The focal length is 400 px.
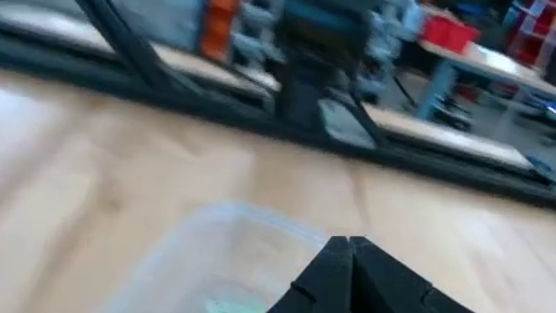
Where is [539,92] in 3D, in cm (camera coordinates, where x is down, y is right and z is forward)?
(-32.6, 132.4, 194.5)

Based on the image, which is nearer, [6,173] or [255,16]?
[6,173]

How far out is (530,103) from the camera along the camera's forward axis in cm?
399.2

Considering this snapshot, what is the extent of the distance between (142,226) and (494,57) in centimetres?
229.9

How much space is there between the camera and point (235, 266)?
246mm

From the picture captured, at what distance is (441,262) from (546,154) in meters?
3.47

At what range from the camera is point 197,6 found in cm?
226.6

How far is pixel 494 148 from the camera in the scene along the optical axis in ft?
1.80

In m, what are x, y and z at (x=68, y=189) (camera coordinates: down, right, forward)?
(0.022, -0.135, 0.267)

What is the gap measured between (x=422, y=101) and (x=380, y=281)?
2480 mm

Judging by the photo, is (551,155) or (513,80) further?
(551,155)

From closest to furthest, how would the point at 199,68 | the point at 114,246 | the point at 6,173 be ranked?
the point at 114,246, the point at 6,173, the point at 199,68

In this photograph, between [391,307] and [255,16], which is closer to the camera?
[391,307]

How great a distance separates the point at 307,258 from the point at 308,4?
213 mm

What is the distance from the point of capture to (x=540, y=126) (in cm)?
392.6

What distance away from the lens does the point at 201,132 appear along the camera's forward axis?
0.38 meters

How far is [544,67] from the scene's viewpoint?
2075 mm

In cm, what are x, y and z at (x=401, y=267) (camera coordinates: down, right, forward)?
(2.3, 2.6, 8.1)

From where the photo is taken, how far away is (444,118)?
3.10 m

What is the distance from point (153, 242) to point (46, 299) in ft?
0.21

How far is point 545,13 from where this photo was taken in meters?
3.83

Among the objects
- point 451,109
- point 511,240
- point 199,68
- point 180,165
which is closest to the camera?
point 180,165

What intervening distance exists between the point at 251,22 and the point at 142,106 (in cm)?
182.0
